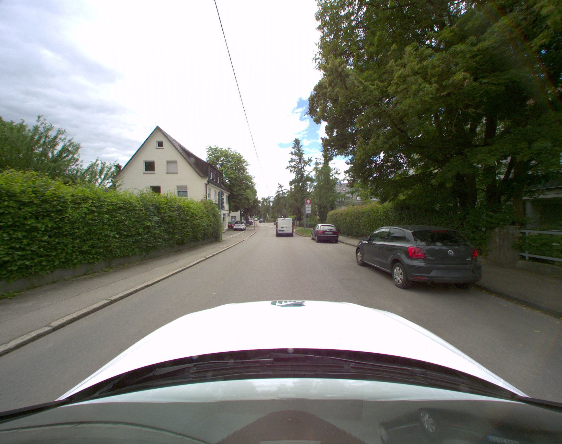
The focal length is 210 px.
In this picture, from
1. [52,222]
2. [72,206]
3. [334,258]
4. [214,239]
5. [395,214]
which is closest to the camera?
[52,222]

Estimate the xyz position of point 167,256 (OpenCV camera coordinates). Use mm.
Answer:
(-5221, 1548, 9350)

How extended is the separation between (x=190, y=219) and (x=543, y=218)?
2010cm

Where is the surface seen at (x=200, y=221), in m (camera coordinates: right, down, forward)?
(-5.22, 0.02, 12.97)

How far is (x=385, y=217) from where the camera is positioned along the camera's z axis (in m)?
12.6

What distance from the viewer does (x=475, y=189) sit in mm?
7522

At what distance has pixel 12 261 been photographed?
14.1 ft

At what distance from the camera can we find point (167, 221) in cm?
945

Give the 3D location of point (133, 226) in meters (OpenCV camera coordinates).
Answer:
(-5.43, 0.21, 7.54)

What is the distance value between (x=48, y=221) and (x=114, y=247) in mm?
2123

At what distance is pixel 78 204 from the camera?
577 cm

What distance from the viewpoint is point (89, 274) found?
19.5 ft

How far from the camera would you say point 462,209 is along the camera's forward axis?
7.47 m

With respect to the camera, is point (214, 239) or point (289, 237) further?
point (289, 237)

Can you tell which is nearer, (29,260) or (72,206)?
(29,260)

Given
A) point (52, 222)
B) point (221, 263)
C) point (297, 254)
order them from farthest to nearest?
point (297, 254)
point (221, 263)
point (52, 222)

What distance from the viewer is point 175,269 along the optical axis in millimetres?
7026

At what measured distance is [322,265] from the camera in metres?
7.27

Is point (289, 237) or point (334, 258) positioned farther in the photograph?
point (289, 237)

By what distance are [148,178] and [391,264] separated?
2572 centimetres

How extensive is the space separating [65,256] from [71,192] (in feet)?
5.71

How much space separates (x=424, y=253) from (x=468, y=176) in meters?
5.26

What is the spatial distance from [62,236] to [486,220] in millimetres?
11973
